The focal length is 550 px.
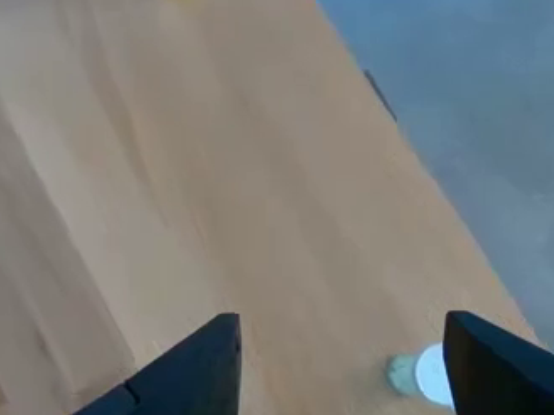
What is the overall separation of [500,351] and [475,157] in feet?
4.672

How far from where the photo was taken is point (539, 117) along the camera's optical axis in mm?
1462

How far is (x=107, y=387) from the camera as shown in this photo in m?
0.415

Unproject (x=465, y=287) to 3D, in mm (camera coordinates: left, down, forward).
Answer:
(-107, 46, 305)

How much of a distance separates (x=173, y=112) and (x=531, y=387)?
0.921 feet

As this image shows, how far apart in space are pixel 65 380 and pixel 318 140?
0.878 ft

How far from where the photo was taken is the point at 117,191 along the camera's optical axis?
308 millimetres

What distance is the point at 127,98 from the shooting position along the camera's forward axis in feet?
1.063

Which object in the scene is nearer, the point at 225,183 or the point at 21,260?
the point at 225,183

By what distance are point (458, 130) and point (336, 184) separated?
1214 mm

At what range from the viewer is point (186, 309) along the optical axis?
0.957 feet

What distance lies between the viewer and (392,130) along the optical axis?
33.1 cm

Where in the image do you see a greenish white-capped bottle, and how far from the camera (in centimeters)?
(426, 377), 23.3 centimeters

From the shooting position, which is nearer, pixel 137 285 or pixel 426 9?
pixel 137 285

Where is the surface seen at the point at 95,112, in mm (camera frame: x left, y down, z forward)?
(103, -54, 320)

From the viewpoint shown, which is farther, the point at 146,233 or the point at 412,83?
the point at 412,83

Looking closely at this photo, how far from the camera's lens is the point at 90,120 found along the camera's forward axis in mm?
318

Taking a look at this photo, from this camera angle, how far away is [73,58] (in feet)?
1.079
